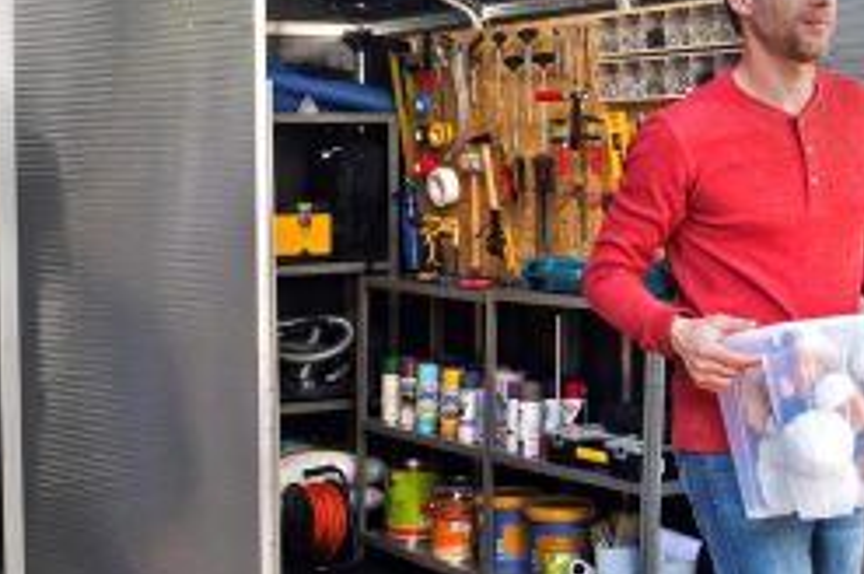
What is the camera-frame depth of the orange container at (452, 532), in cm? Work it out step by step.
Edge pixels: (453, 485), (453, 568)
Actual span across the view ≈ 29.6 cm
Span in the image = 568 − 485 = 83 px
Focal length ≈ 1870 px
Distance from the camera = focal length × actual span / span in the image = 1870 × 29.6 / 83 = 666.9 cm
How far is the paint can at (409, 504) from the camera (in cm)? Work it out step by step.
Edge pixels: (415, 462), (407, 547)
Actual span across the view ≈ 32.3 cm
Span in the image = √((415 − 407)² + (547 − 462)²) = 85 px
Distance from the camera = focal length × actual span / span in the image = 1870 × 32.3 / 85 = 710.6 cm
